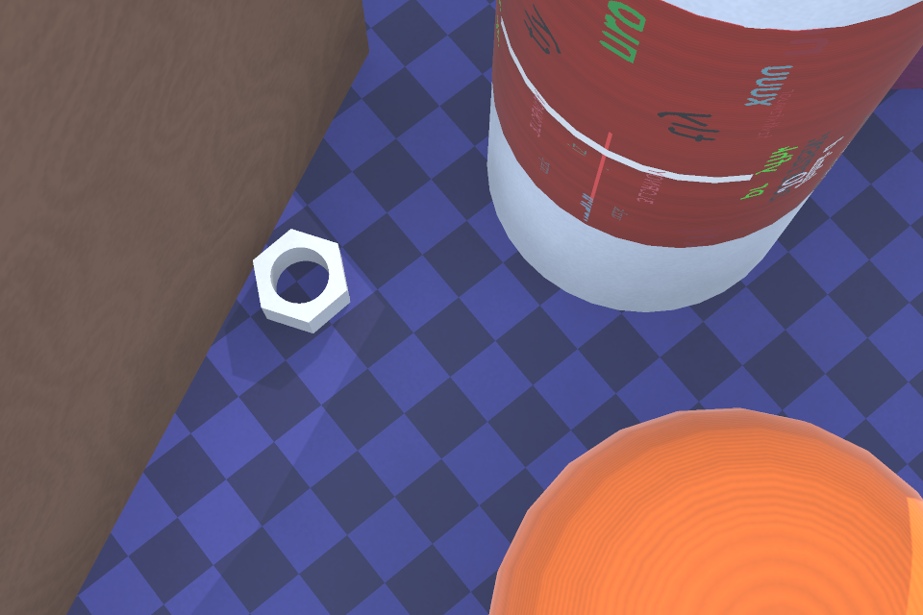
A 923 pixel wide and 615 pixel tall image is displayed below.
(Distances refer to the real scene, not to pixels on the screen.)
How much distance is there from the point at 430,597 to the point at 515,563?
4.8 centimetres

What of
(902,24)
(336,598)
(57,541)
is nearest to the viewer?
(902,24)

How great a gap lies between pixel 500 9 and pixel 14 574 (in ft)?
0.368

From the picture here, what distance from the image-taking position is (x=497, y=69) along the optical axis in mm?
206

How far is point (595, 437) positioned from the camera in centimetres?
24.5

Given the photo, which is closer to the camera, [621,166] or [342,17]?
[621,166]

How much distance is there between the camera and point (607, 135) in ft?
0.588

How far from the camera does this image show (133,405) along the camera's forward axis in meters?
0.221

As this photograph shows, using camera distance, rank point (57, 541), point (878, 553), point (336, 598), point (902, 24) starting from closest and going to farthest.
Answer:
point (902, 24) < point (878, 553) < point (57, 541) < point (336, 598)

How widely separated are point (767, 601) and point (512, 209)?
0.093 m

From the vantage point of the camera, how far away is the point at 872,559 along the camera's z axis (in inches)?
6.90

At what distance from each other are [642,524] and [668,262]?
0.057m

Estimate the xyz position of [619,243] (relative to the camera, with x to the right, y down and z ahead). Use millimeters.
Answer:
(26, -10, 216)

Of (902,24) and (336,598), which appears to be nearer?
(902,24)

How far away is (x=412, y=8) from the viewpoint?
26.9 centimetres

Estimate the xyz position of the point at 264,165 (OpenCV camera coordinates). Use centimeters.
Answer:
(-3.5, -2.5, 23.3)

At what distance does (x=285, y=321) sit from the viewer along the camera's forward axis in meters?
0.248

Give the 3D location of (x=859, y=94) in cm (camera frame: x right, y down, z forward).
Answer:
(5.0, -2.7, 16.5)

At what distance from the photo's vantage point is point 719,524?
0.578ft

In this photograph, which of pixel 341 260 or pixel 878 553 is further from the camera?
pixel 341 260

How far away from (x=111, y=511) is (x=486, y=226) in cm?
8.7

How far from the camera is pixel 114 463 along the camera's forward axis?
0.740ft

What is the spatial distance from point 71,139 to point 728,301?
0.138m
